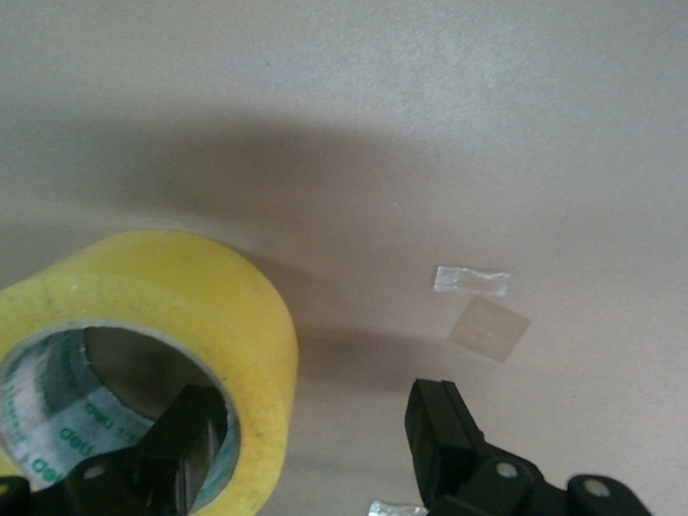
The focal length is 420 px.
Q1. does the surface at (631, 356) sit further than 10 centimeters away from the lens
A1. Yes.

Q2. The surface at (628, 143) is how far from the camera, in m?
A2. 0.154 meters.

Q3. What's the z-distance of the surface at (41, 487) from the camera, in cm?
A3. 14.2 centimeters.

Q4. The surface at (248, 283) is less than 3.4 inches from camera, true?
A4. No.

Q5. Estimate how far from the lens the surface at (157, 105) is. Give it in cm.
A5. 14.6 centimeters.

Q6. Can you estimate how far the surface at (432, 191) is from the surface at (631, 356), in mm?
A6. 120 millimeters.

